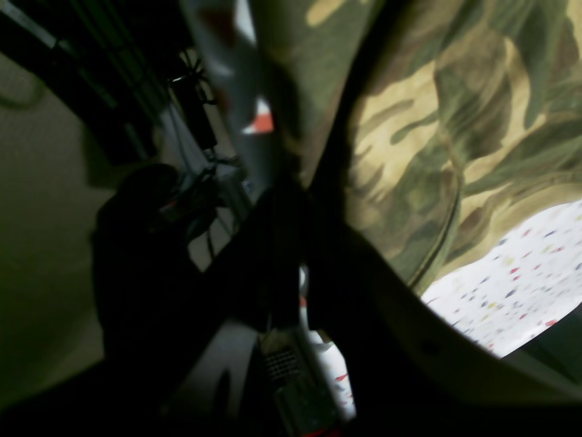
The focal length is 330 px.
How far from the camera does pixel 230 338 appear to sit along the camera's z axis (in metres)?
0.071

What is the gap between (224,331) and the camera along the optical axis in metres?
0.066

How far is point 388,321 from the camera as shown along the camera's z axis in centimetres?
6.1

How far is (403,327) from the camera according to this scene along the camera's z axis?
0.198 ft

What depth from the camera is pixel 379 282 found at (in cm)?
7.2

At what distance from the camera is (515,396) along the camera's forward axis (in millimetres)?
48

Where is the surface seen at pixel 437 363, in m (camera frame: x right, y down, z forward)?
(0.024, 0.023, 0.053)

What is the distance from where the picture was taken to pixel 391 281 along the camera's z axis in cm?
7.2

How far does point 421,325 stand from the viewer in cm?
6.1

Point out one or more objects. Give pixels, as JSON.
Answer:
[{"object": "T-shirt", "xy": [482, 121]}]
